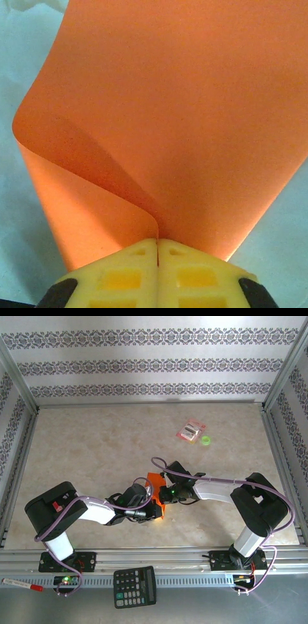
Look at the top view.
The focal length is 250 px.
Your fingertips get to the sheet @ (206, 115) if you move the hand 16 millimetres right, 50 millimetres up and 8 millimetres forward.
